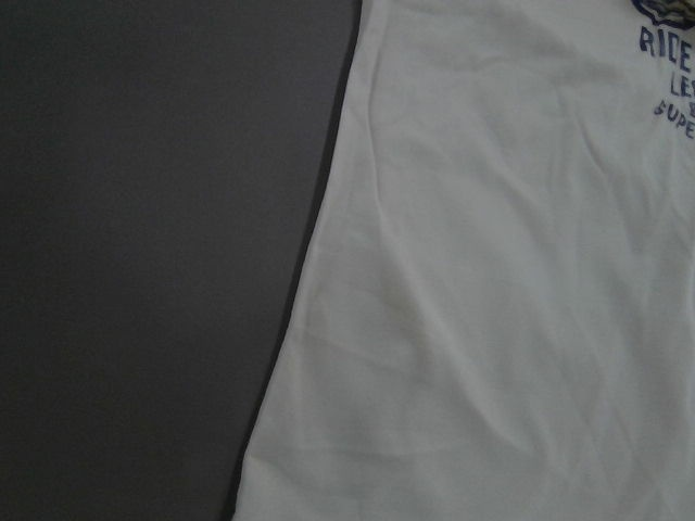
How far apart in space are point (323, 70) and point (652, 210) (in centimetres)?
16.3

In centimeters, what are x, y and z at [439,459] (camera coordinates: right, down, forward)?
(3.5, 7.5, 19.4)

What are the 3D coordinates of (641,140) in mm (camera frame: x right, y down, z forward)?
(139, -58, 239)

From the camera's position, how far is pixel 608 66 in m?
0.241

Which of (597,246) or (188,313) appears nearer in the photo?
(188,313)

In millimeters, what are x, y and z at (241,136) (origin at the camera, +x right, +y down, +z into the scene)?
(-41, -50, 196)

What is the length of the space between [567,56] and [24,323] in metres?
0.251

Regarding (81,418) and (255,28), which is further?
(255,28)

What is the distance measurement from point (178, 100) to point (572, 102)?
0.570ft

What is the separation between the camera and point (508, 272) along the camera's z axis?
0.213 m

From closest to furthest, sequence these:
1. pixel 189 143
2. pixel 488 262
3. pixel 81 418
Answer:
1. pixel 81 418
2. pixel 189 143
3. pixel 488 262

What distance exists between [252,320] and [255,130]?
7.4 cm

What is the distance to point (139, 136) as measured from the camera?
18.7 centimetres

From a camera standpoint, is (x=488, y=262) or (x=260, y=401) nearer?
(x=260, y=401)

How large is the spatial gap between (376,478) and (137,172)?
14.3 centimetres

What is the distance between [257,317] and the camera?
7.41 inches

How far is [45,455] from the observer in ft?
0.544

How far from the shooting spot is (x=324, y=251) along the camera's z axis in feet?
0.642

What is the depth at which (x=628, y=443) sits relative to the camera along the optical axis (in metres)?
0.213

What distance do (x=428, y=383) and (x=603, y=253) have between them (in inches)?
3.97

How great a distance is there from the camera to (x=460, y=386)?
20.0cm

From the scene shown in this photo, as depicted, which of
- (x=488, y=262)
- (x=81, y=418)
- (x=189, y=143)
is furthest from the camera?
(x=488, y=262)

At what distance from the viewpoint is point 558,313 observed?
0.215 m
